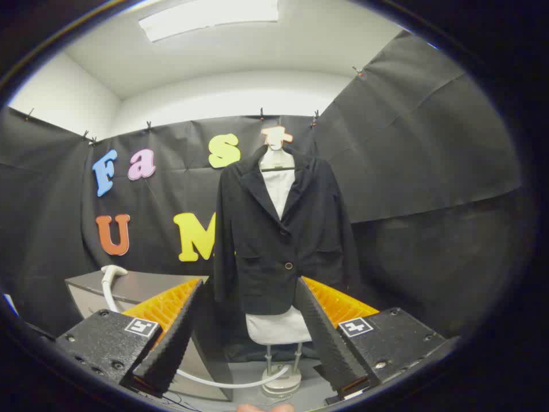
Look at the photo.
[request] closer to camera: the point at (292, 79) or the black blazer located at (282, 234)?
1. the black blazer located at (282, 234) 2. the point at (292, 79)
[reply] 1
[request] closer to camera: the grey table located at (156, 281) or the point at (370, 166)?
1. the grey table located at (156, 281) 2. the point at (370, 166)
[reply] 1
[request] closer to camera: the point at (286, 181) or the point at (365, 218)?
1. the point at (365, 218) 2. the point at (286, 181)
[reply] 2
